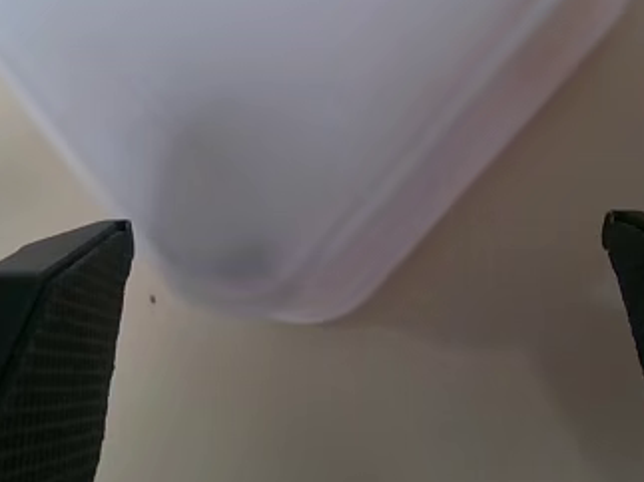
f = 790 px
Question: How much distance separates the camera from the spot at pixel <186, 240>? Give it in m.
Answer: 0.103m

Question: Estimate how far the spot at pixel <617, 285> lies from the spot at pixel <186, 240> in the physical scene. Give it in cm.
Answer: 5.7cm

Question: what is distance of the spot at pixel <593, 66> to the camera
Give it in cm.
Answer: 11.2cm

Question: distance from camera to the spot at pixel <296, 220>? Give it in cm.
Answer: 9.9cm

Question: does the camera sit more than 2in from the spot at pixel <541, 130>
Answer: yes

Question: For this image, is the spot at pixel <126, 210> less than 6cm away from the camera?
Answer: no

